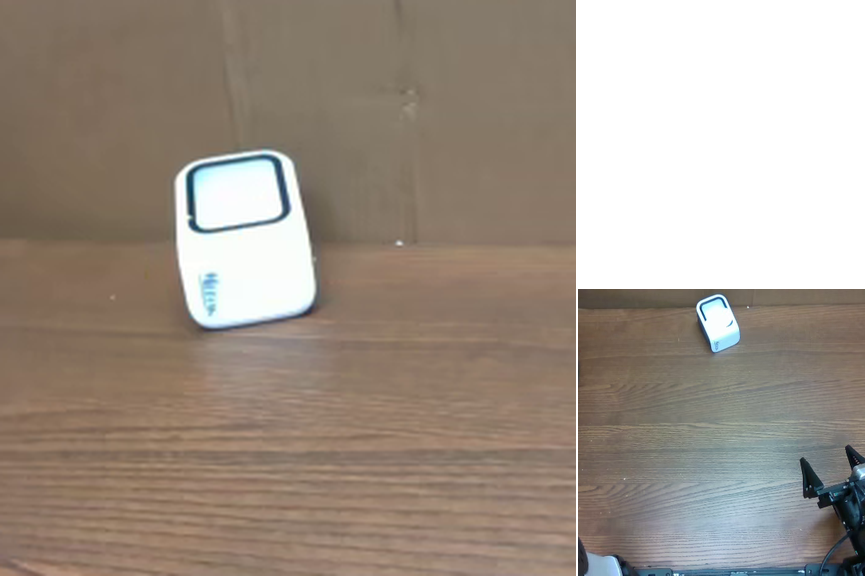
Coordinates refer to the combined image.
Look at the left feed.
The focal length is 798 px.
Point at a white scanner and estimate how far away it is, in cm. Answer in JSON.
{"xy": [246, 244], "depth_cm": 53.6}
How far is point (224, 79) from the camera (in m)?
0.65
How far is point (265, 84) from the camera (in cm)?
63.5
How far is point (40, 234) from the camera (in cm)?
78.3
